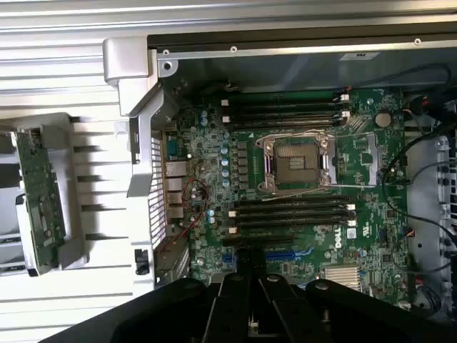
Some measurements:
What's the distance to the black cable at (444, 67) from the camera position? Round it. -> 0.27 meters
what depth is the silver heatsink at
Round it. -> 0.36 meters
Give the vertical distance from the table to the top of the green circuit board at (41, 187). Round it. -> 0.08 meters
